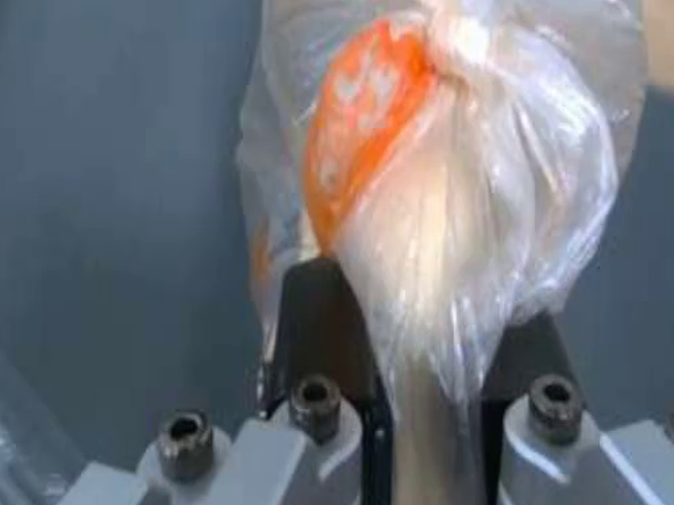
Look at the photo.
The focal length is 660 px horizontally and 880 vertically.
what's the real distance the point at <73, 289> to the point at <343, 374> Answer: Estimated: 9.7 centimetres.
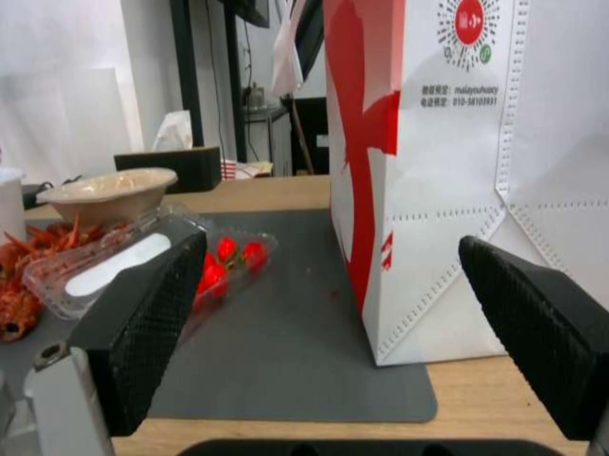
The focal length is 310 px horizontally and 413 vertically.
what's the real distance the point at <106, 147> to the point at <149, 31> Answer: Estimated: 27.5 centimetres.
